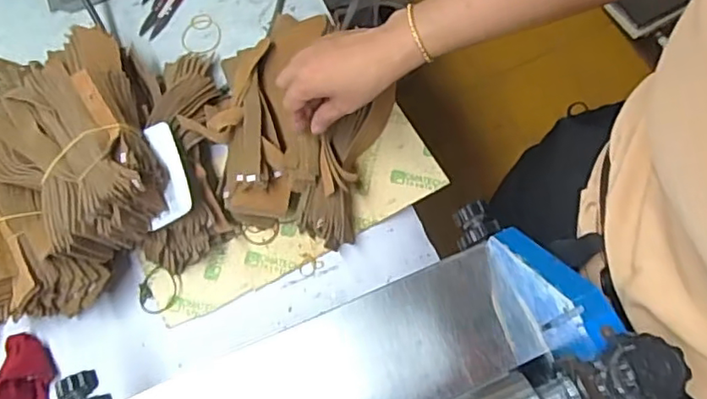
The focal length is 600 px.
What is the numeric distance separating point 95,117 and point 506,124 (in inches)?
45.58

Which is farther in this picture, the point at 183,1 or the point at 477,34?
the point at 183,1

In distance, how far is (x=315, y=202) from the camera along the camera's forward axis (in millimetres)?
578

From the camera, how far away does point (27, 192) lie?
0.55m

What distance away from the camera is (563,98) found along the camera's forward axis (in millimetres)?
1496

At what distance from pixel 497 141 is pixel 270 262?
1042mm

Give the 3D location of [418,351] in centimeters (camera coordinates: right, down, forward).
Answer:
(4.7, 10.9, 44.3)

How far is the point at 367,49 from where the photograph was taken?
483mm

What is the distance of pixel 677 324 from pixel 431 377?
16.6 centimetres

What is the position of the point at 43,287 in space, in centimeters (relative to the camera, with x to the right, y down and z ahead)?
(-26.9, 7.5, 52.0)

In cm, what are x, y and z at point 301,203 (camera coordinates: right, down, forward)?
(-5.1, 0.3, 58.0)

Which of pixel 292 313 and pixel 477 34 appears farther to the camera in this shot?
pixel 292 313

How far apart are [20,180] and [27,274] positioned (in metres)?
0.09

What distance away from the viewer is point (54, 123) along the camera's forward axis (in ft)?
1.79

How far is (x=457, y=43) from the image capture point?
463 millimetres

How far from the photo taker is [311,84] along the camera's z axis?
0.50 meters

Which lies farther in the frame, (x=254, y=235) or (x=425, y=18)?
(x=254, y=235)

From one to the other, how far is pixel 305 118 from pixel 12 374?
0.35m

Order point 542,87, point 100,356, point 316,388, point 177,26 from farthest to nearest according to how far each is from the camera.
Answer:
point 542,87 > point 177,26 > point 100,356 > point 316,388

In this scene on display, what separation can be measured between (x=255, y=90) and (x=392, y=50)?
0.17 meters

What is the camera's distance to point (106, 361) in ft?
1.88

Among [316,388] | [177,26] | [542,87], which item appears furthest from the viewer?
[542,87]

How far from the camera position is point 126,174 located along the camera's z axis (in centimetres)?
50.0
